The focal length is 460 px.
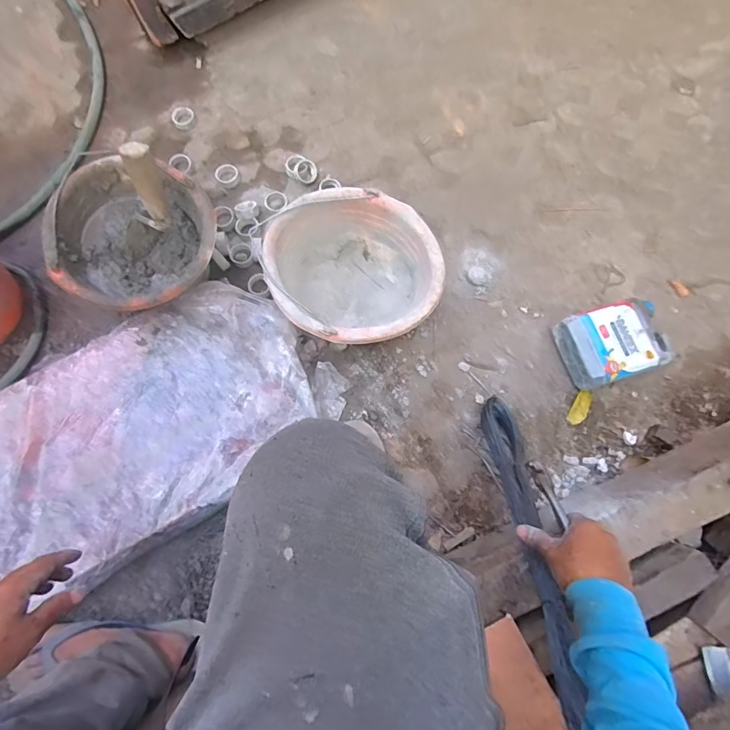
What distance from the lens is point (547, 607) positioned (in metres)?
0.54

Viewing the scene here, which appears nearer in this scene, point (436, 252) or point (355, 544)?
point (355, 544)

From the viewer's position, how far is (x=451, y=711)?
30.8cm

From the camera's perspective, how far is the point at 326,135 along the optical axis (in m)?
0.91

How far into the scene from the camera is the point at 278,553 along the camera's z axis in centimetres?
27.2

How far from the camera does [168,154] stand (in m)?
0.86

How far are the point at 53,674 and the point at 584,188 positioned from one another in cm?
112.3

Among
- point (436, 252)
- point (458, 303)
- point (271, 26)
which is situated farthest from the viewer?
point (271, 26)

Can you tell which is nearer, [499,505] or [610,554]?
[610,554]

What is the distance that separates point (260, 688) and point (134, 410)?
1.697 ft

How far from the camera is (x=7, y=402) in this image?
2.280ft

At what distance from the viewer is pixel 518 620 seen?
1.925 feet

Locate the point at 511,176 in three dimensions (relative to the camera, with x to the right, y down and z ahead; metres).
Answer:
(0.293, -0.376, 0.912)

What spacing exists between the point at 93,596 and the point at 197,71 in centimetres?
96.9

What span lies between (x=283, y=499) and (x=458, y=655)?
0.560 ft

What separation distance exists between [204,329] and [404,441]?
14.59 inches

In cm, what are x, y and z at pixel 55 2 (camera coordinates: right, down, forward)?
(-63.7, -74.7, 93.9)

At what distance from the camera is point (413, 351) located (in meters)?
0.80

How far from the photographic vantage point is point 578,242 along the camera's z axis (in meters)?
0.88

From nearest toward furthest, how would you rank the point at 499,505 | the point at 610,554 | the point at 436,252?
1. the point at 610,554
2. the point at 436,252
3. the point at 499,505

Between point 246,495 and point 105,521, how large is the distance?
0.50 meters

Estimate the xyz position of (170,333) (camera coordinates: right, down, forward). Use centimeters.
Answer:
(-30.9, -4.9, 72.4)

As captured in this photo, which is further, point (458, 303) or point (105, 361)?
point (458, 303)
